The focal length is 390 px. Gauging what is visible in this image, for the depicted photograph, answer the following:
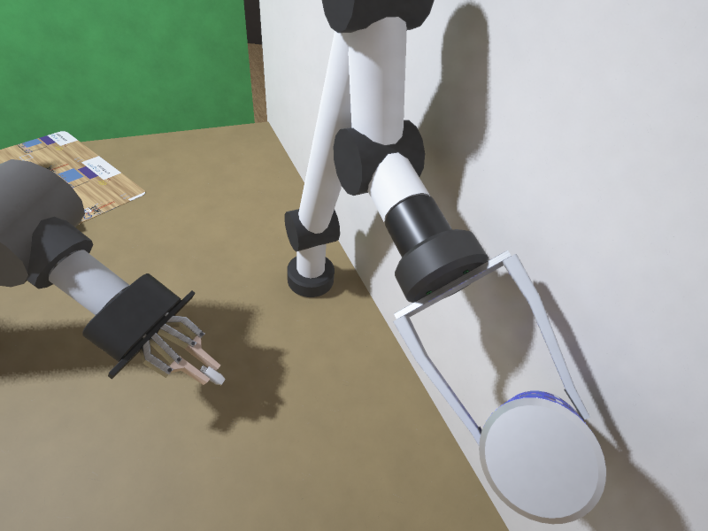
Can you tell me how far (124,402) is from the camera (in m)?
0.531

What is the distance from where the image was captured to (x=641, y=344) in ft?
0.874

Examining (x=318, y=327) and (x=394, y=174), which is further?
(x=318, y=327)

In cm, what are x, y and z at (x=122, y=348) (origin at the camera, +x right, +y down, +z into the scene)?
(-25.1, 9.0, 42.3)

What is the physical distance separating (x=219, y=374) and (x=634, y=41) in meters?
0.496

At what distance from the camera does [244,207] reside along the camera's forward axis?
2.752ft

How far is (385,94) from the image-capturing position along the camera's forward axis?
33.1 centimetres

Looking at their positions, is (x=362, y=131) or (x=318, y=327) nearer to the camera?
(x=362, y=131)

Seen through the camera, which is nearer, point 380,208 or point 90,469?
point 380,208

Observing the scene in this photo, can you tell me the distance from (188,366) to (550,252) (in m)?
0.406

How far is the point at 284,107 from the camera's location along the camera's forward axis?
927mm

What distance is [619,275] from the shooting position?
26.9cm

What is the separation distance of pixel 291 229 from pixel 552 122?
0.400m

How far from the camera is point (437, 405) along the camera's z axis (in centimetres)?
56.5

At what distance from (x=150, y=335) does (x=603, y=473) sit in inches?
17.52

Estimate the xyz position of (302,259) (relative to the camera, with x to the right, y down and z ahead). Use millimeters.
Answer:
(-86, -10, 645)

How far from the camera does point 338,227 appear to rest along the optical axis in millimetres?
605
